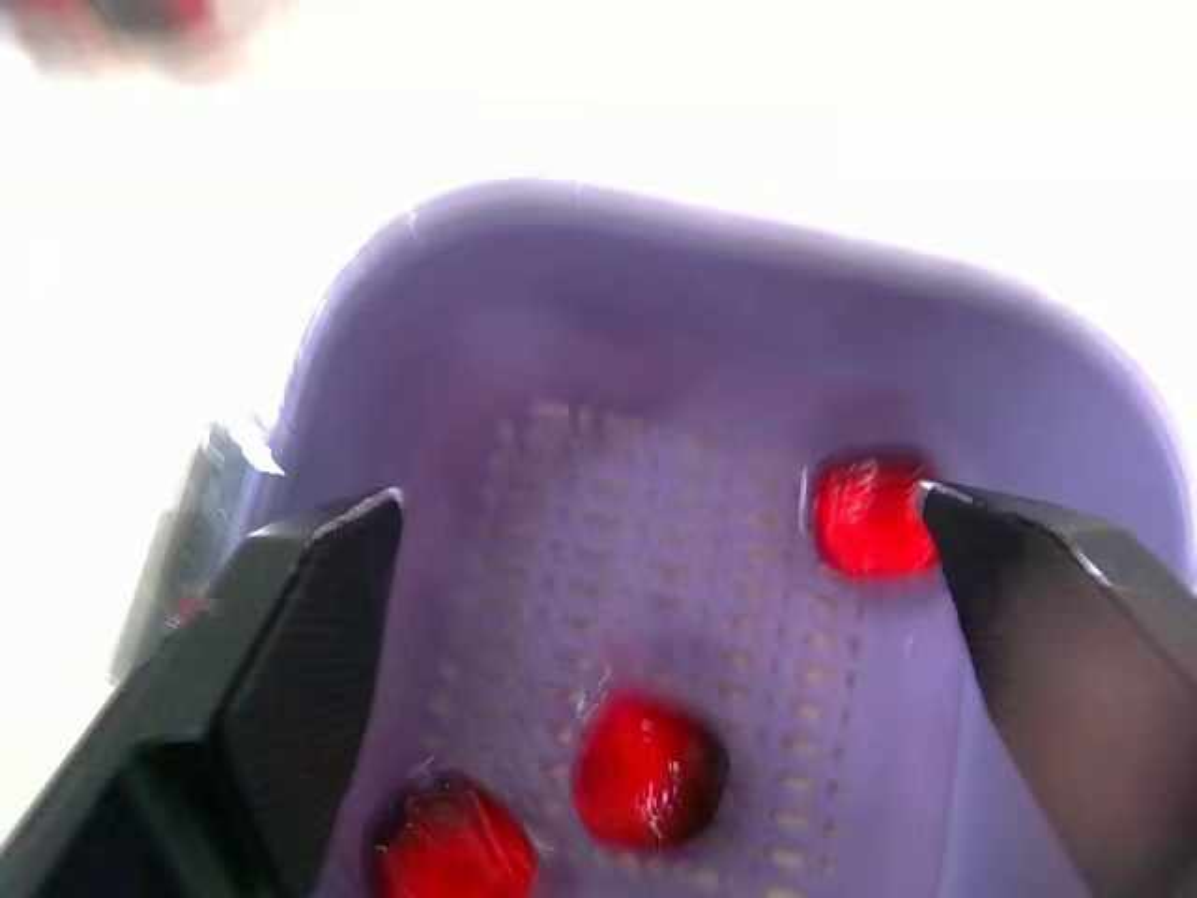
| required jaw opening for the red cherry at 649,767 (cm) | 3 |
